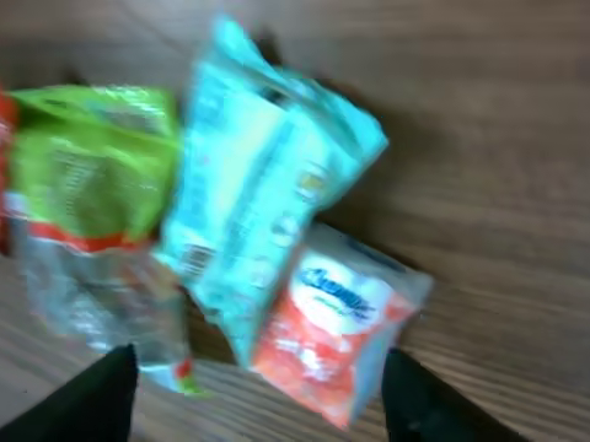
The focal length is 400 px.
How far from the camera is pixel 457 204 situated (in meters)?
0.16

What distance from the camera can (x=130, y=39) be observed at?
0.18 metres

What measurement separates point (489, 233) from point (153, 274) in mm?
148

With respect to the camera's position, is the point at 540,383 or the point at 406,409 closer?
the point at 406,409

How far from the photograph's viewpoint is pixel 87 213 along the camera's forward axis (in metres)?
0.18

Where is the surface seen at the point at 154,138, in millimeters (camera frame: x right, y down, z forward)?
(-59, -35, 162)

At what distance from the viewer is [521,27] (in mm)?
133

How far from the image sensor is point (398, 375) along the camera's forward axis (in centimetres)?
8.5

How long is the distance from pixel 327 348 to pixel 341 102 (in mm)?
90

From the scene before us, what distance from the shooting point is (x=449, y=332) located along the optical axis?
0.565 feet

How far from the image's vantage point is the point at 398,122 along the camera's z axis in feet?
0.51

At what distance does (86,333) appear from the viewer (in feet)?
0.66

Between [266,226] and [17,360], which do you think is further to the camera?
[17,360]

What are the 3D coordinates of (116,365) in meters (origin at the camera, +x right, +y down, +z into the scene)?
(-0.037, 0.030, 0.079)

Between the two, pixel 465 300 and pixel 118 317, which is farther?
pixel 118 317

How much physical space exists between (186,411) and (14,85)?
0.734 feet

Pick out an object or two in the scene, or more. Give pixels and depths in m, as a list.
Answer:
- red-white packet [343, 321]: 0.147 m
- teal packet [263, 184]: 0.138 m

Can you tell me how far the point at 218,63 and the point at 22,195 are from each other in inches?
5.18
